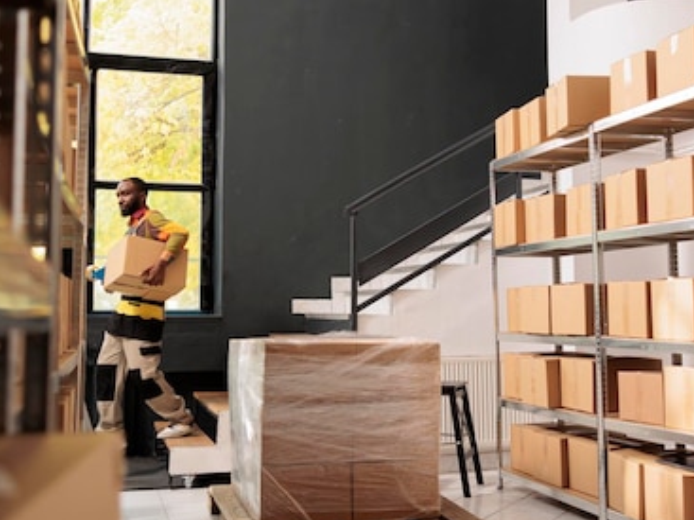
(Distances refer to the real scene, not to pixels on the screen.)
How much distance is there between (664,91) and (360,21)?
466 cm

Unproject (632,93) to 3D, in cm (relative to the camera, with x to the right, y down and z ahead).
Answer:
(157, -92, 490)

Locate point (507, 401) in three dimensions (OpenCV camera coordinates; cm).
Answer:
(110, 96, 612)

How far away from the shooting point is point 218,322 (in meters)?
8.00

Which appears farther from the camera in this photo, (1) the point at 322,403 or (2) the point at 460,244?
(2) the point at 460,244

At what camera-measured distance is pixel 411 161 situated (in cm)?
883

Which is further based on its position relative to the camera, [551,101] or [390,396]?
[551,101]

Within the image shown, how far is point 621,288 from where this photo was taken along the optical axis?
493 centimetres

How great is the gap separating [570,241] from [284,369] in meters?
2.08

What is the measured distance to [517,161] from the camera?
6061 millimetres

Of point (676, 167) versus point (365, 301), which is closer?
point (676, 167)

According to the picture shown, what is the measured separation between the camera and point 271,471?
439cm

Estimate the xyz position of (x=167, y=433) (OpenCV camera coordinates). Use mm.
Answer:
(-1342, 1300, 6787)

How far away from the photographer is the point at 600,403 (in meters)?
5.04

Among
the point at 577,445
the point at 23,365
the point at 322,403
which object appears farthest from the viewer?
the point at 577,445

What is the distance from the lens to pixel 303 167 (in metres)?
8.49

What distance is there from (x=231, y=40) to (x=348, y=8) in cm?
125

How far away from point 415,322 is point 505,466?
137 cm

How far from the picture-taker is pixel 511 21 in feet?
30.6

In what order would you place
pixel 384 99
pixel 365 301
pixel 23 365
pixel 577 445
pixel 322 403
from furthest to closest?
pixel 384 99 > pixel 365 301 > pixel 577 445 > pixel 322 403 > pixel 23 365

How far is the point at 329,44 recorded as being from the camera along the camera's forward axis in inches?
341

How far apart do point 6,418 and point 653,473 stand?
13.0 ft

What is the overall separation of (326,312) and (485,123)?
9.20 ft
